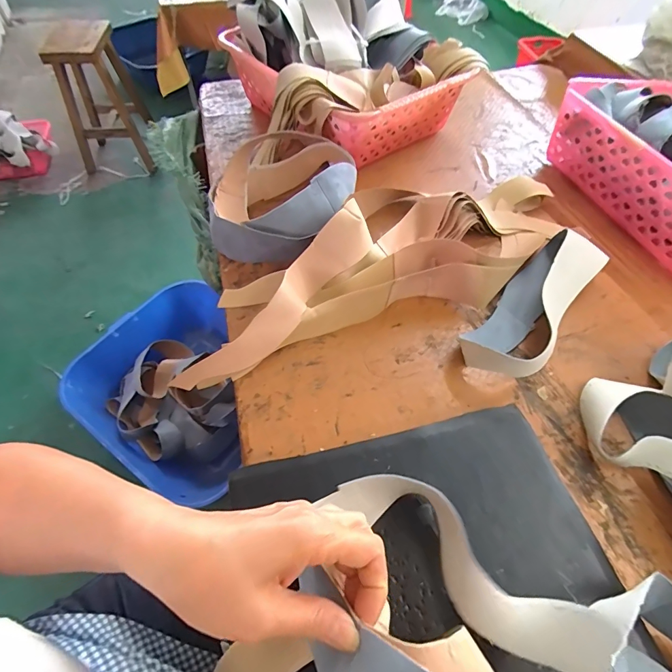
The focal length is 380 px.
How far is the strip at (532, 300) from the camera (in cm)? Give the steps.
Opposite edges: (590, 241), (477, 368)
Actual span ≈ 22.0 cm
Span in the image = sqrt((590 - 477)^2 + (368 - 241)^2) = 170 px
Distance = focal length * actual span / span in the image = 380 * 22.0 / 170 = 49.2 cm
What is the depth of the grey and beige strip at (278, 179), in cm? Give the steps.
Opposite edges: (209, 195), (352, 194)
Actual span ≈ 21.6 cm
Span in the image = sqrt((352 - 209)^2 + (195 - 194)^2) = 143 px
Distance = focal length * actual span / span in the image = 380 * 21.6 / 143 = 57.4 cm
